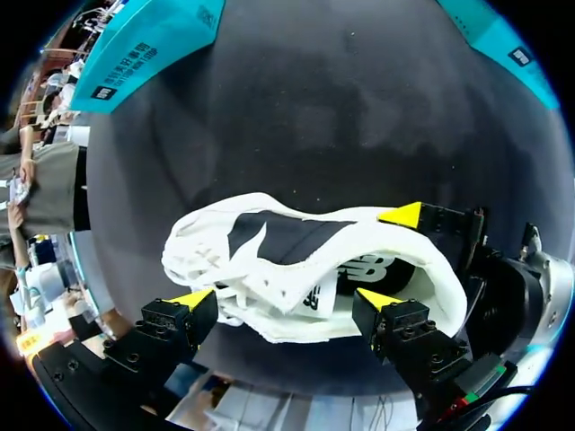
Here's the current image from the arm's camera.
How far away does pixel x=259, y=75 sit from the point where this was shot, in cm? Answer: I'd say 17.9 centimetres.
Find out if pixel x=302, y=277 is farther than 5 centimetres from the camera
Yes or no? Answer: yes
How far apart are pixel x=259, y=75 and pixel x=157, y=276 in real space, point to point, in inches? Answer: Close to 14.5 inches.
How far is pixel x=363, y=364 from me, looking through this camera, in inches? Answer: Roughly 8.5 inches.
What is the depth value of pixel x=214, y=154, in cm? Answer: Depth: 21.2 centimetres.
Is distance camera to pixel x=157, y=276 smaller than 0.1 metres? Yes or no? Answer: no
